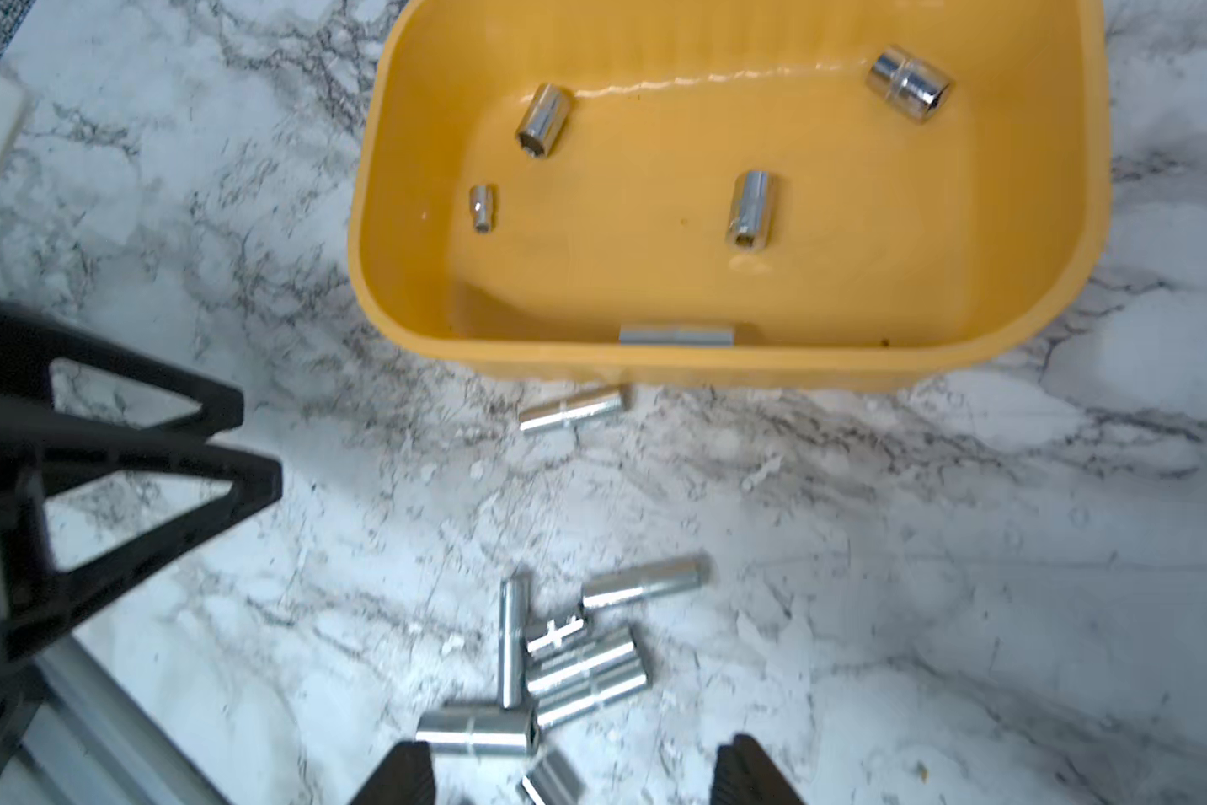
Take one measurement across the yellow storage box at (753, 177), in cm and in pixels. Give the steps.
True size ≈ 24.7 cm
Endpoints: (358, 177), (1109, 177)
Apparent size = 1109 - 358 = 751 px
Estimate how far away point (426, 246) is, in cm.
26.3
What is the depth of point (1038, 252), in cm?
17.3
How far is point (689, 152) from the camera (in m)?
0.262
